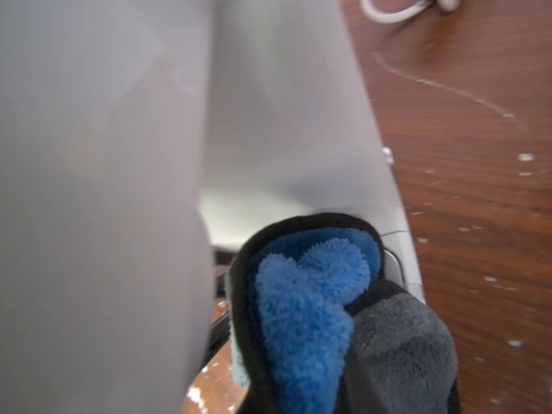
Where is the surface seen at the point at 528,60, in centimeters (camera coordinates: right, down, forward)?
(17.4, -9.5, 14.2)

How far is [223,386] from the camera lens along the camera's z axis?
201 millimetres

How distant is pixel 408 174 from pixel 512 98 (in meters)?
0.080

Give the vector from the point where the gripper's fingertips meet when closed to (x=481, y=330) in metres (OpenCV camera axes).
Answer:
(0.104, 0.014, 0.024)

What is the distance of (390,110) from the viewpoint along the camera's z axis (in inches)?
7.38

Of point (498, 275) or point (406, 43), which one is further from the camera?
point (406, 43)

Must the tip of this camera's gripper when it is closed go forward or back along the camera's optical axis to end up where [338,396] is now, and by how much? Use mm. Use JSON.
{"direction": "back", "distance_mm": 43}

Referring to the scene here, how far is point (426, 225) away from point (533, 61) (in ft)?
0.422

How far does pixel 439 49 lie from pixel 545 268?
170mm

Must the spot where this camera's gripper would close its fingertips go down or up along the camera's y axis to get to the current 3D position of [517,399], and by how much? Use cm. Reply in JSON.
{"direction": "down", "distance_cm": 4.0}

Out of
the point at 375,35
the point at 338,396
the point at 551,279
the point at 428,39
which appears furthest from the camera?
the point at 375,35

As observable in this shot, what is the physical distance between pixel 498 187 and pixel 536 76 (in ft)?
0.259

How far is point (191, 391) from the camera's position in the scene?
0.215m

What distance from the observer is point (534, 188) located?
122 mm

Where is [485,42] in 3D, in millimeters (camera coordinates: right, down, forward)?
(160, -118, 161)

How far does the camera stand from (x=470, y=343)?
0.391ft

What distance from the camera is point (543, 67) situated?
0.136m

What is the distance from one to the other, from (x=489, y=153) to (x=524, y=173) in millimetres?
22

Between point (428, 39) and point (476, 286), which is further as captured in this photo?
point (428, 39)

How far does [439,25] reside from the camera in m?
0.186

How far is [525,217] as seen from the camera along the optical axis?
0.120 m

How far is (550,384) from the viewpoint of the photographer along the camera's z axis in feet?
0.323

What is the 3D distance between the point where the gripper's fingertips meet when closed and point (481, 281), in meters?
0.114

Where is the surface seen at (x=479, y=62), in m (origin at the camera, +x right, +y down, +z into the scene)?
(0.153, -0.102, 0.159)

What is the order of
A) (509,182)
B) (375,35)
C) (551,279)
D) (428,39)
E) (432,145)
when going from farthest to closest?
1. (375,35)
2. (428,39)
3. (432,145)
4. (509,182)
5. (551,279)

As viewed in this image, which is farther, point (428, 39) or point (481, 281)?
point (428, 39)

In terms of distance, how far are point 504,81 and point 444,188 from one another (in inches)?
3.29
